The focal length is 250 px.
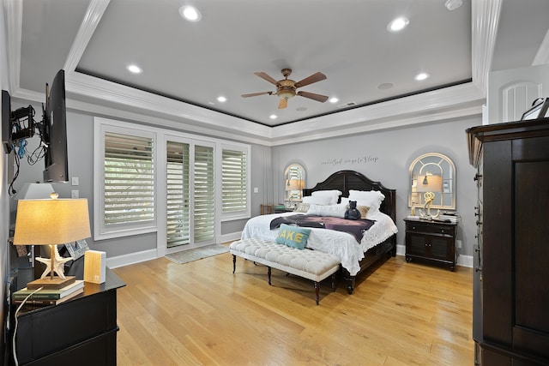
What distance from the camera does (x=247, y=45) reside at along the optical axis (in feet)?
8.62

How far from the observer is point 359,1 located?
200cm

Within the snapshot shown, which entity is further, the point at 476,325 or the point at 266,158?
the point at 266,158

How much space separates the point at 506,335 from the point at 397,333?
62.4 inches

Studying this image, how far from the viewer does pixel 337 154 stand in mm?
5473

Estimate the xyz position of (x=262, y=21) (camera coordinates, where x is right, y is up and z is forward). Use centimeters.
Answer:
(-11, 148, 226)

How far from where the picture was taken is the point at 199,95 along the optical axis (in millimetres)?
4129

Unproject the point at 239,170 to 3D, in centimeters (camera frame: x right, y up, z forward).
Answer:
(-84, 31, 595)

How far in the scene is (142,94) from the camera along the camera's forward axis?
3.84 meters

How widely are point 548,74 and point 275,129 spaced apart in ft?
16.7

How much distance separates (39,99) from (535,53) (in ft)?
19.4

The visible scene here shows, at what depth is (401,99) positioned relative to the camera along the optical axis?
4.16 m

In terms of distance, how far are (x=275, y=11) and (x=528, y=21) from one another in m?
2.10

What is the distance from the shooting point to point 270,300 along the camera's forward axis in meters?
2.85

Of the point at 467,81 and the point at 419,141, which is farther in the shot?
the point at 419,141

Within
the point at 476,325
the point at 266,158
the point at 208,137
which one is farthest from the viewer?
the point at 266,158

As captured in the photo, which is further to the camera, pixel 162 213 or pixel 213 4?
pixel 162 213

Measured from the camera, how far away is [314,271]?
271 centimetres

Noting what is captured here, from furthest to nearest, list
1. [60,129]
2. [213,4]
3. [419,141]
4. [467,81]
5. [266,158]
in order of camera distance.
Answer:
[266,158], [419,141], [467,81], [213,4], [60,129]

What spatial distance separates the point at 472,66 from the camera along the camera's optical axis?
116 inches

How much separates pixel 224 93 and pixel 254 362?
11.9 feet

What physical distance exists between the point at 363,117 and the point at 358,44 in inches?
84.3

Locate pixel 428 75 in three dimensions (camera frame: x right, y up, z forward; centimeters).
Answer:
(213, 148, 339)
